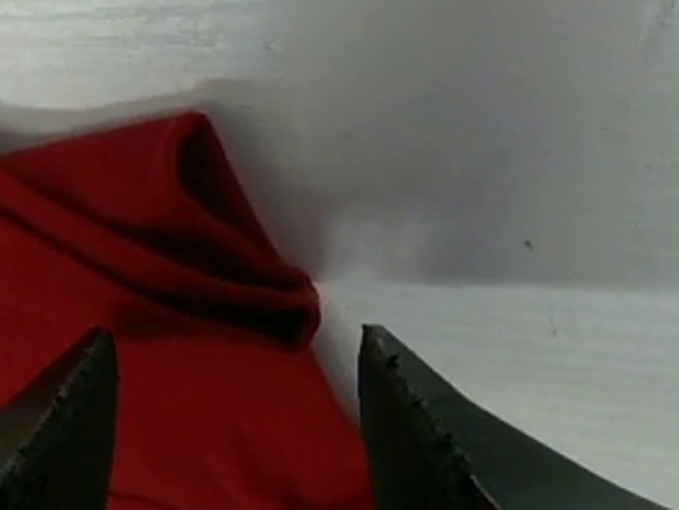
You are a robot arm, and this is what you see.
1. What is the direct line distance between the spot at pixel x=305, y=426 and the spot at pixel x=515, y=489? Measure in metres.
0.104 m
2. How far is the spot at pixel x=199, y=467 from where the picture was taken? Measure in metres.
0.197 m
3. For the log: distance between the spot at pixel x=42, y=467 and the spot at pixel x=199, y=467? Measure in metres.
0.111 m
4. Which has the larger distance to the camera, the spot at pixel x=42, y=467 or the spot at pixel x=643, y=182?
The spot at pixel x=643, y=182
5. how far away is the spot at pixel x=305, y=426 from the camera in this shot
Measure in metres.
0.184 m
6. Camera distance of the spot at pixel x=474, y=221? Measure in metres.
0.150 m
